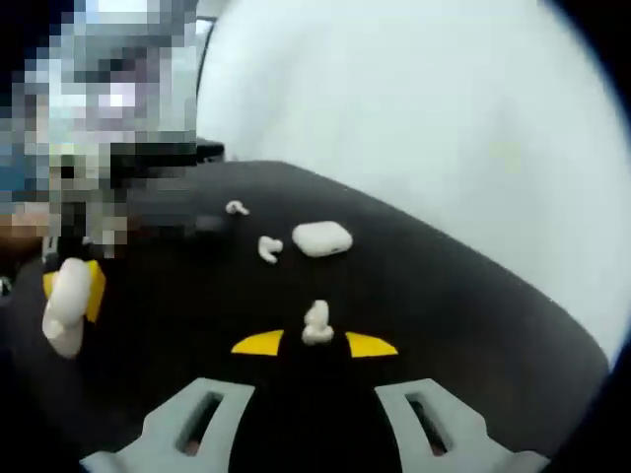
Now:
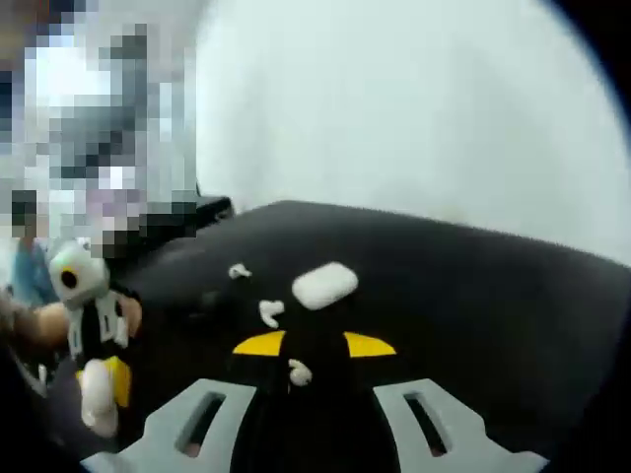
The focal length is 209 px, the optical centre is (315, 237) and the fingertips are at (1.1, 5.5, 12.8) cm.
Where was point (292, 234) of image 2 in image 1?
[289, 191]
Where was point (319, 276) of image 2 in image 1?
[318, 229]
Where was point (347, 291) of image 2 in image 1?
[343, 247]
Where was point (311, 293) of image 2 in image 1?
[309, 241]
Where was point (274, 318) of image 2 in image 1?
[273, 254]
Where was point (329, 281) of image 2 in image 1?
[327, 235]
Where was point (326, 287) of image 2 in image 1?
[324, 240]
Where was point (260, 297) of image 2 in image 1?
[259, 234]
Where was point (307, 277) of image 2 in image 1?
[306, 227]
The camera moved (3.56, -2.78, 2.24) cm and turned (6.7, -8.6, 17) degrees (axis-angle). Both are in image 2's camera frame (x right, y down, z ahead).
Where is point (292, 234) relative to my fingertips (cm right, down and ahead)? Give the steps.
Match in image 1: (289, 191)
Lens distortion: small
With the camera's turn undone = (289, 191) rotated by (-6.7, 8.6, -17) degrees = (312, 221)
Parallax in x = 312 - 292 = 20 px
Pixels from centre = 312 - 315 = -3 px
Depth = (focal length * move right - pixels from centre * move ahead) / parallax = (209 * 3.56 - (-3) * 2.24) / 20 = (744.04 - (-6.72)) / 20 = 750.76 / 20 = 37.5 cm
Right of the camera: about -4.2 cm
Down from the camera: about -0.7 cm
Offset = (right, down, depth) - fingertips = (-4.2, -0.7, 37.5) - (1.1, 5.5, 12.8) = (-5.3, -6.2, 24.7) cm
If I closed now, would that point be between the fingertips? no
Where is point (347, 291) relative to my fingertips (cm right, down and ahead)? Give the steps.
Match in image 1: (343, 247)
Lens distortion: small
With the camera's turn undone = (343, 247) rotated by (-6.7, 8.6, -17) degrees = (381, 258)
Parallax in x = 381 - 347 = 34 px
Pixels from centre = 381 - 315 = 66 px
Depth = (focal length * move right - pixels from centre * move ahead) / parallax = (209 * 3.56 - 66 * 2.24) / 34 = (744.04 - 147.84) / 34 = 596.2 / 34 = 17.5 cm
Right of the camera = (x - centre x) * depth / focal length = (347 - 315) * 17.5 / 209 = 2.7 cm
Down from the camera = (y - centre y) * depth / focal length = (291 - 237) * 17.5 / 209 = 4.5 cm
Offset = (right, down, depth) - fingertips = (2.7, 4.5, 17.5) - (1.1, 5.5, 12.8) = (1.6, -1.0, 4.7) cm
If I closed now, would that point be between the fingertips? no
